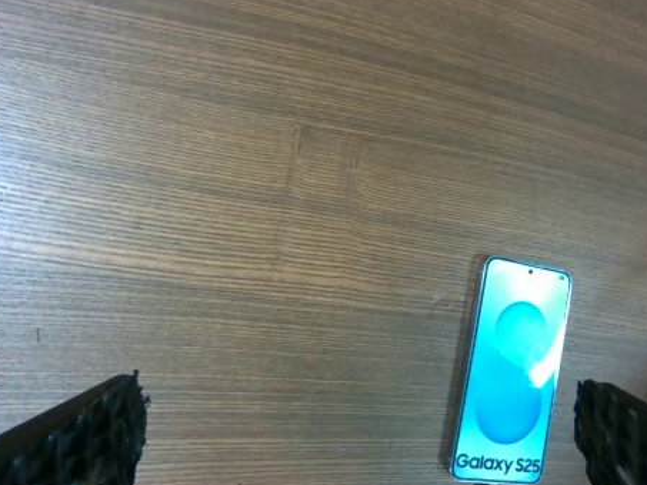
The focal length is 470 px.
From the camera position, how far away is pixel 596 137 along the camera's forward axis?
32.7cm

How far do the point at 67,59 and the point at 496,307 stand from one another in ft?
0.937

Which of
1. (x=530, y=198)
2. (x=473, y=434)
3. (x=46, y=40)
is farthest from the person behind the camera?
(x=530, y=198)

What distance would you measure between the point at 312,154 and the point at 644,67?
281 millimetres

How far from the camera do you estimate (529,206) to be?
1.023ft

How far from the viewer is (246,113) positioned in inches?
10.71

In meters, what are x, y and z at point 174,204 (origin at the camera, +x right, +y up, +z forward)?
(-0.080, 0.021, 0.262)

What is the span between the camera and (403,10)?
296mm

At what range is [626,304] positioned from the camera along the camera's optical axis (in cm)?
32.8

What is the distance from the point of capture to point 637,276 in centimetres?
33.2

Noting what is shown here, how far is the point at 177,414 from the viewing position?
259 mm

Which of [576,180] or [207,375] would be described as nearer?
[207,375]

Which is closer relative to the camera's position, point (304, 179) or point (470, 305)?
point (304, 179)

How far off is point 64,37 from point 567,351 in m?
0.365

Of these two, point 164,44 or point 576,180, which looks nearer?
point 164,44

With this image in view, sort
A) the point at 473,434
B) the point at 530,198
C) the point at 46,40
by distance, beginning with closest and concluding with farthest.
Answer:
the point at 46,40
the point at 473,434
the point at 530,198

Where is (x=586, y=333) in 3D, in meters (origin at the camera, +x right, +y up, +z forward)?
(0.191, -0.066, 0.319)

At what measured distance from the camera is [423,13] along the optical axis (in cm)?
29.9

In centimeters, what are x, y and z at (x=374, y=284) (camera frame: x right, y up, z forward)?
(3.2, -2.6, 28.5)

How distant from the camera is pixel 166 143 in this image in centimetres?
26.2

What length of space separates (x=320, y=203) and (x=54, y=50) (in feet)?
0.523

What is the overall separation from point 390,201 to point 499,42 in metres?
0.142

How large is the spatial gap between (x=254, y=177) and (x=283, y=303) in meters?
0.074
